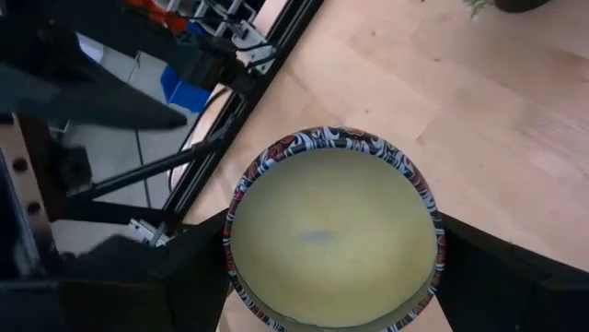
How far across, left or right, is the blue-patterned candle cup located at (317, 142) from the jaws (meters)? Roughly 0.005 metres left.
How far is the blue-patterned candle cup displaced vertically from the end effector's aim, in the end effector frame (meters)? Go 0.035 metres up.
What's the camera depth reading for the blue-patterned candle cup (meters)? Depth: 0.076 metres.
